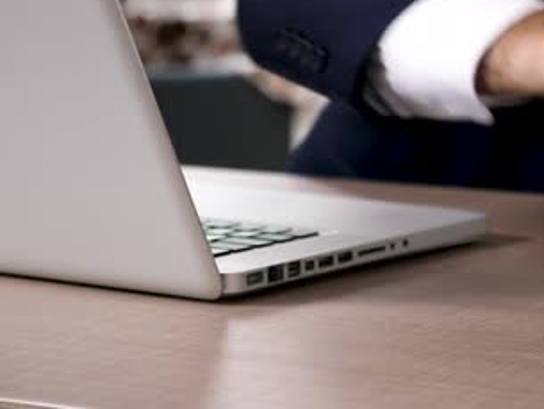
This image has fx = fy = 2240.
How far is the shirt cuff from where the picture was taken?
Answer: 1.32 metres
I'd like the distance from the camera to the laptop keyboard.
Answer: 1.14 metres
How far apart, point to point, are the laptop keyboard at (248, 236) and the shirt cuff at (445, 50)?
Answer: 0.23 metres
